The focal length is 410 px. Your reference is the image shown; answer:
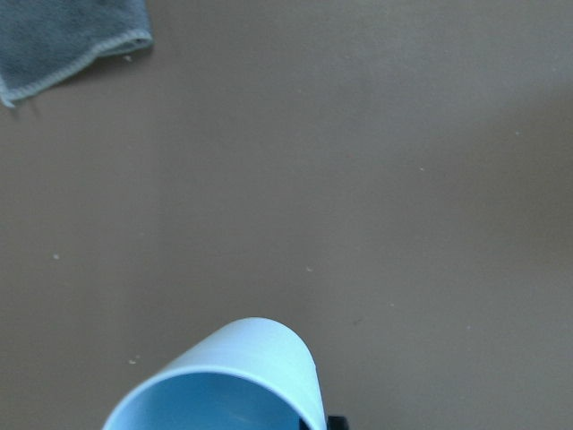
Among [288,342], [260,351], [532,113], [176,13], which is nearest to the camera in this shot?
[260,351]

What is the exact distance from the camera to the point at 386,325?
27.8 cm

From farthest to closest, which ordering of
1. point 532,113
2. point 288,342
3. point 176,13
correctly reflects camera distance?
point 176,13 → point 532,113 → point 288,342

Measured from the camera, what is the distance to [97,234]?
0.296m

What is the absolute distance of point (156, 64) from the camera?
28.8 centimetres

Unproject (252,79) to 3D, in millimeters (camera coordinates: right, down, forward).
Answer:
(-24, -92, 282)

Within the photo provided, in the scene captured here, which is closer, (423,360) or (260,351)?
(260,351)

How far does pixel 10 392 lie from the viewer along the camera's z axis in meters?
0.306

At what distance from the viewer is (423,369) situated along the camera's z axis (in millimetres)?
276

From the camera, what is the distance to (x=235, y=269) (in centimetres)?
28.7

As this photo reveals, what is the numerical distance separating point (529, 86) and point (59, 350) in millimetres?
371

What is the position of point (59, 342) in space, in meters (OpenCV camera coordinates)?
(-0.166, 0.094, 0.301)

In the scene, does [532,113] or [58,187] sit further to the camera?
[58,187]

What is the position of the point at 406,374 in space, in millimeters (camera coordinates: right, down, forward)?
(80, 107, 277)

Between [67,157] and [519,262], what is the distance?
0.318 meters

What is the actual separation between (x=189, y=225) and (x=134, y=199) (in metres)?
0.044

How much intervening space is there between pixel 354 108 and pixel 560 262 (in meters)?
0.166

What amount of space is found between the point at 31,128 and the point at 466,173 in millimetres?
305

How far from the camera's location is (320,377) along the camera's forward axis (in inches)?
11.11

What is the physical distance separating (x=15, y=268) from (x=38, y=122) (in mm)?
108

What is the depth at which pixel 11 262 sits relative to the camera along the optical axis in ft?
0.996

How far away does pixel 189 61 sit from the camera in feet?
0.938
